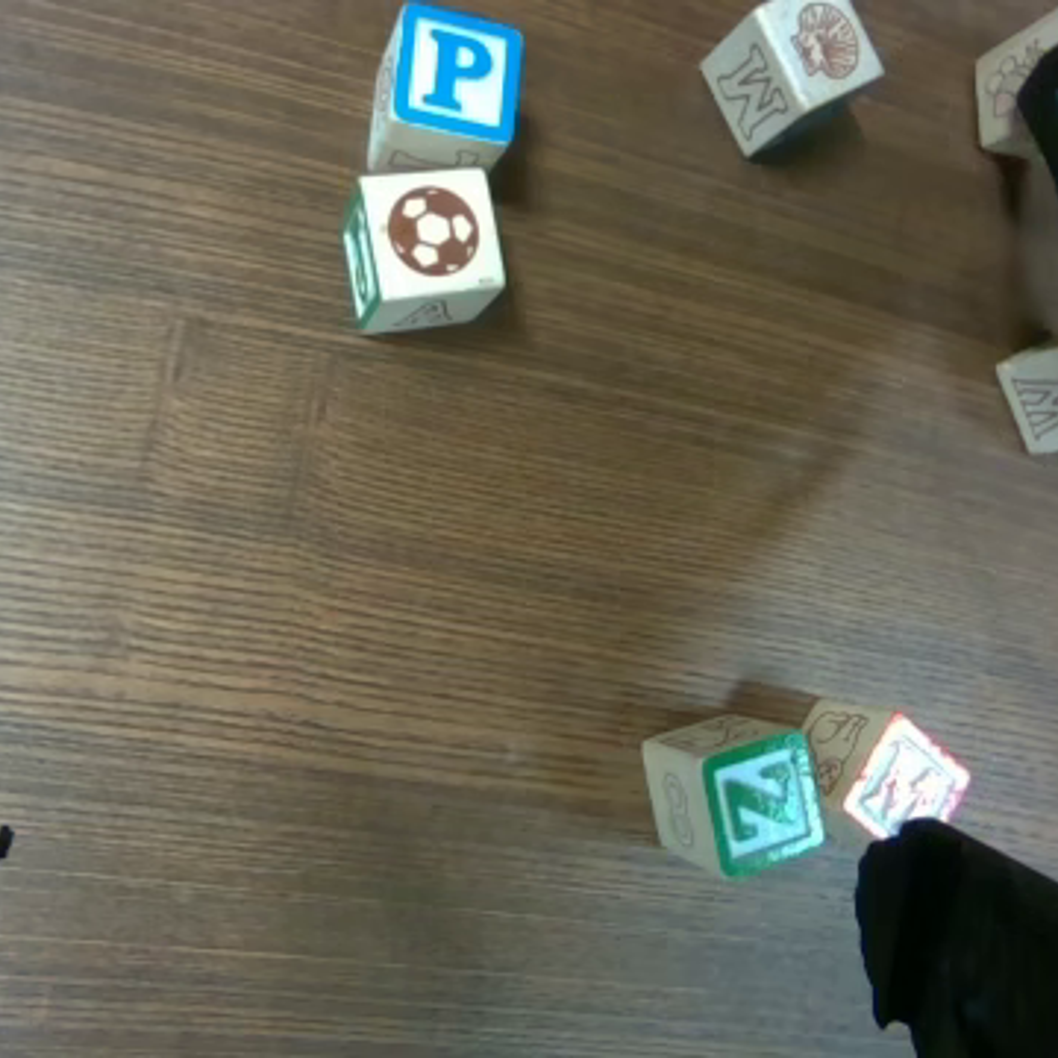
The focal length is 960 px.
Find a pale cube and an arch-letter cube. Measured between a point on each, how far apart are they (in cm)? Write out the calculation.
Pale cube: pixel (730, 765), depth ≈ 22.8 cm
Arch-letter cube: pixel (891, 780), depth ≈ 23.9 cm
Difference across the image ≈ 4.5 cm
Depth difference = 23.9 − 22.8 = 1.1 cm
Distance = √(difference across the image² + depth difference²) = √(4.5² + 1.1²) = 4.6 cm
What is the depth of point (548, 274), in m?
0.259
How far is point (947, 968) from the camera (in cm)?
8.4
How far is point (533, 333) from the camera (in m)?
0.257
